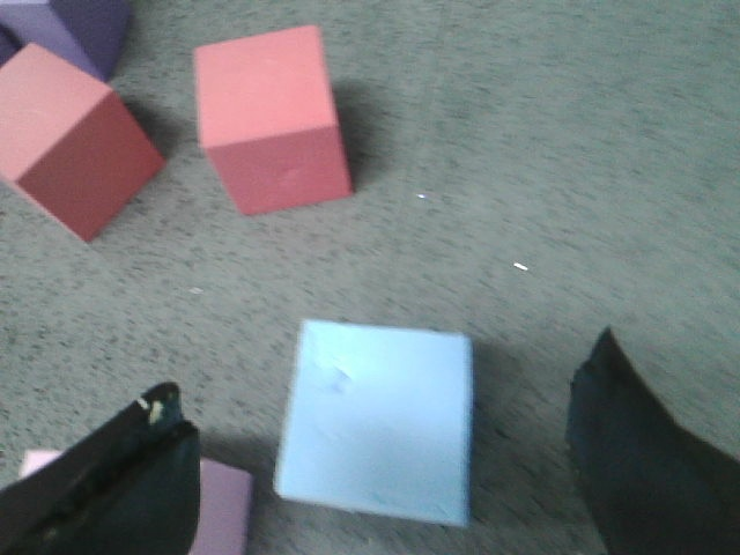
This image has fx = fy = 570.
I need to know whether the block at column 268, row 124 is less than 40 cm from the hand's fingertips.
yep

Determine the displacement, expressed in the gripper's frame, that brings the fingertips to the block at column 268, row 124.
You'd move 48 mm left, 40 mm up and 161 mm forward.

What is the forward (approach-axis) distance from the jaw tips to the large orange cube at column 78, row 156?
The large orange cube at column 78, row 156: 174 mm.

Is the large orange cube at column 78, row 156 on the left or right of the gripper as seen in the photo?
Hmm, left.

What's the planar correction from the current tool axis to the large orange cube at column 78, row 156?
It's 141 mm left and 23 mm up.

